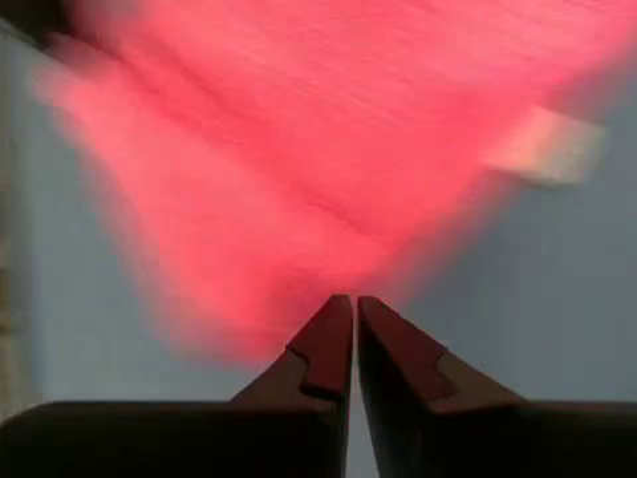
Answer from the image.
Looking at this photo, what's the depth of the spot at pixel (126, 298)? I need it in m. 0.185 m
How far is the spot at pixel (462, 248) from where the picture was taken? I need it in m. 0.129 m
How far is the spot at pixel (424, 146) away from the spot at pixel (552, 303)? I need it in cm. 5.8 cm
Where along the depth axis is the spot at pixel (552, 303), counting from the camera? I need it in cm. 12.1 cm
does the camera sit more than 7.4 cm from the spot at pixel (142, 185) yes
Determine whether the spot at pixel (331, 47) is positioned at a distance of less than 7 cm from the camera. no
